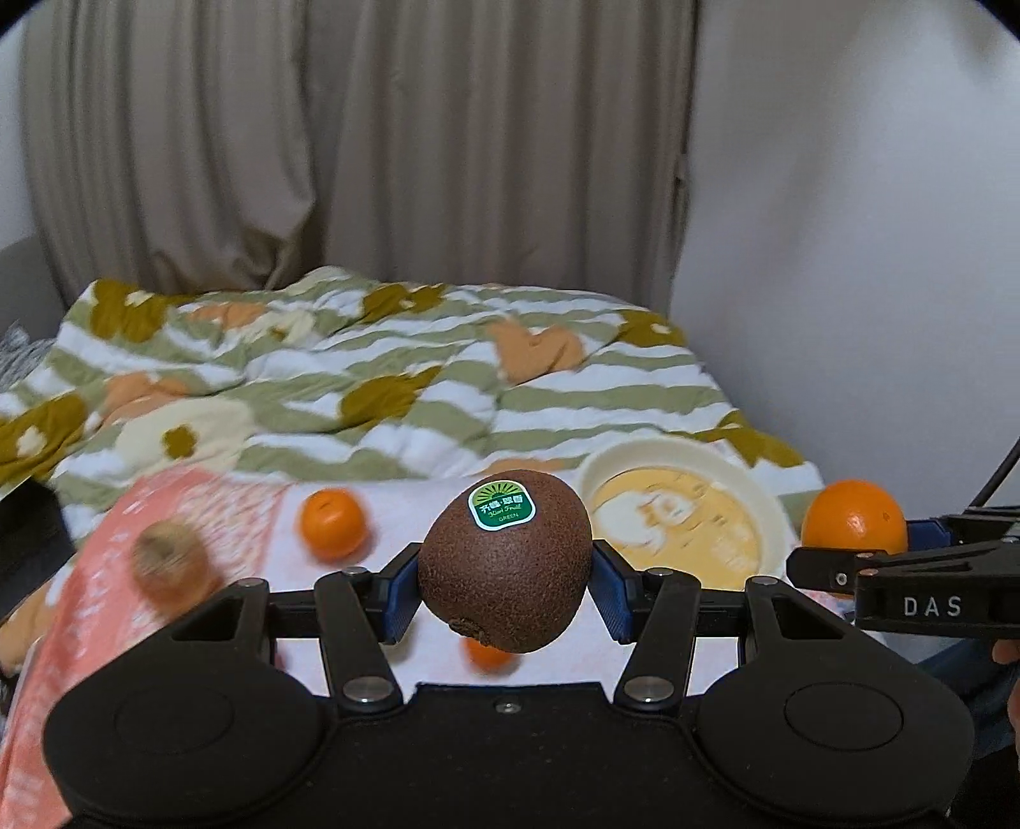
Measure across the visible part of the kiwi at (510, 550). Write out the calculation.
Physical size ≈ 5.2 cm
Edge pixels: (474, 637), (543, 473)
Size in the image = sqrt((543 - 474)^2 + (637 - 473)^2) = 178 px
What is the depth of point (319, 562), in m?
0.351
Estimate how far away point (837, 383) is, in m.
0.769
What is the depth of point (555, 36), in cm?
95.8
